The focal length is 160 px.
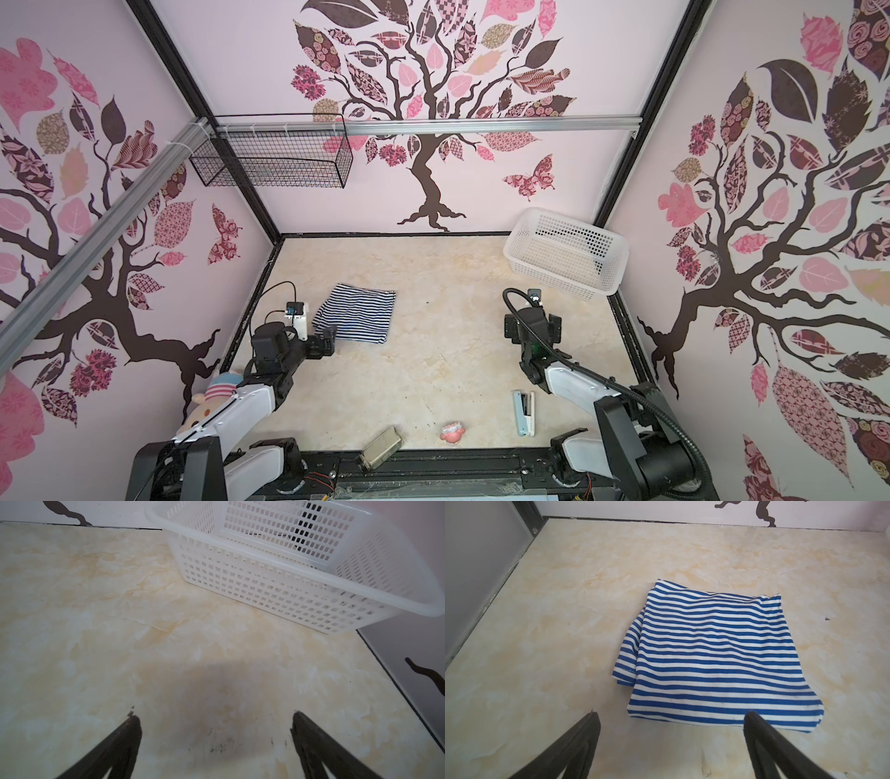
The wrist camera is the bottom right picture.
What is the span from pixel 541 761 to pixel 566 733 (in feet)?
0.04

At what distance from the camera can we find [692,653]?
0.20m

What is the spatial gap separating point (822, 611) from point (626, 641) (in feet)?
1.07

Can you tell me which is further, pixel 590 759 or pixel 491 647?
pixel 491 647

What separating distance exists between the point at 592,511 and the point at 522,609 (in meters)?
0.32

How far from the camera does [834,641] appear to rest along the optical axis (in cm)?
23.6

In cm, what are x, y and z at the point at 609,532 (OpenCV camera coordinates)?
(-13.3, -21.8, 35.0)

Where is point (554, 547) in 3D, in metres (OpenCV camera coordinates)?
(-0.229, -0.166, 0.310)

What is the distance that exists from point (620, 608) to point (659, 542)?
190mm

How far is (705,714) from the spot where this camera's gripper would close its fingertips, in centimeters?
8.7

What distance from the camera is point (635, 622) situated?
0.22 metres

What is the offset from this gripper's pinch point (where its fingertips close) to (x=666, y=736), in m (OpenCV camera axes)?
(-0.002, 0.047, 0.065)

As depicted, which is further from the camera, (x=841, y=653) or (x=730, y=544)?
(x=730, y=544)

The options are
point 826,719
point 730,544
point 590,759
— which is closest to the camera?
point 590,759

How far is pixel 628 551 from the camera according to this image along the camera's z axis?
31.7 cm

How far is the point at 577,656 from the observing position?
0.20 m

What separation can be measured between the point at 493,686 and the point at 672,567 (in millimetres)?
297

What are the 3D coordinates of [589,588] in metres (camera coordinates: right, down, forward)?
(-0.132, -0.074, 0.258)

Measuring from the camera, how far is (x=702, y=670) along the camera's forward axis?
0.18 m

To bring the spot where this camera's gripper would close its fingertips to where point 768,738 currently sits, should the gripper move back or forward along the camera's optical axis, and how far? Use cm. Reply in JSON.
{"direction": "back", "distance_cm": 2.2}

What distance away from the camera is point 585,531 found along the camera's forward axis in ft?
1.14

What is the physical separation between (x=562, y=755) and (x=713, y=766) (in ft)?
0.46

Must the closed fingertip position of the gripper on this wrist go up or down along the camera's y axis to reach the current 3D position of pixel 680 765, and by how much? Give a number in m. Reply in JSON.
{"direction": "down", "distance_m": 0.066}

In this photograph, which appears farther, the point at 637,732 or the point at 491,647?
the point at 491,647

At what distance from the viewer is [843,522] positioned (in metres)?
0.45

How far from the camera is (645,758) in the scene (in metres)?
0.15

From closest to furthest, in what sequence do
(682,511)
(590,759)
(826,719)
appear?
(590,759), (826,719), (682,511)
